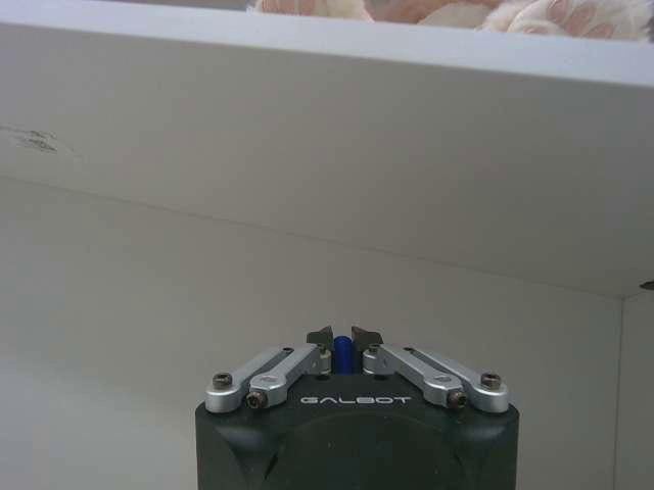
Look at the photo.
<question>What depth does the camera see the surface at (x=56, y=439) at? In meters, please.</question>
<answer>0.315 m</answer>
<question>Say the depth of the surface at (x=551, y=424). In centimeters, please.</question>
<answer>27.4 cm</answer>
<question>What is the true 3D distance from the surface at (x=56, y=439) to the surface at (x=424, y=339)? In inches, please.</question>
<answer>11.9 in</answer>
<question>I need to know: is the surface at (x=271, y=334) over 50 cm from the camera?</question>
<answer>nope</answer>
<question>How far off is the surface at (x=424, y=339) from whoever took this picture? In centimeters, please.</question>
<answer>30.4 cm</answer>
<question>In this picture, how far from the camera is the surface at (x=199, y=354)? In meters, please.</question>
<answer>0.317 m</answer>
